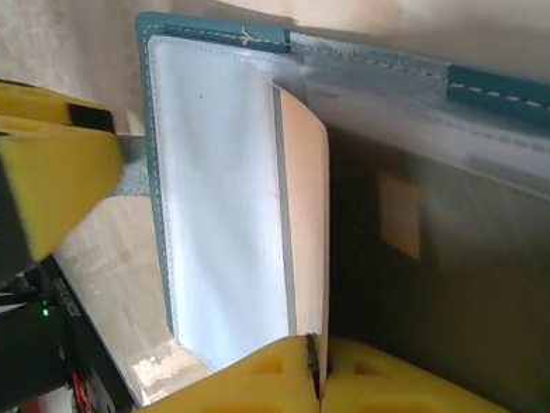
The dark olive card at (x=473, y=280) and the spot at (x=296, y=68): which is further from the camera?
spot at (x=296, y=68)
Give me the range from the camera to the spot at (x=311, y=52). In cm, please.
10.6
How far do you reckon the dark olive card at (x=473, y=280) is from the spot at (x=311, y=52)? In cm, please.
5.3
